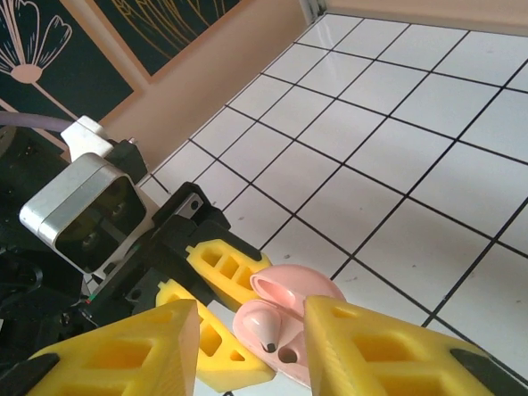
Question: If a second camera were placed far out along the first camera's view direction, facing back at it, which object would it see as more distant, the earbud at pixel x=263, y=322 or the tile at pixel x=475, y=185?
Answer: the earbud

Question: Which side of the tile at pixel x=475, y=185, right or left in the camera view, faces away from the earbud at pixel x=263, y=322?
Answer: right

Question: Rebuilding this photo as paper cutout layers, should the tile at pixel x=475, y=185 be placed behind the earbud at pixel x=263, y=322?
Answer: yes

Question: Suppose a light puff of air blows the earbud at pixel x=263, y=322 slightly toward the camera's right. Do the earbud at pixel x=263, y=322 and the tile at pixel x=475, y=185 end up closer together or further apart?
Answer: closer together

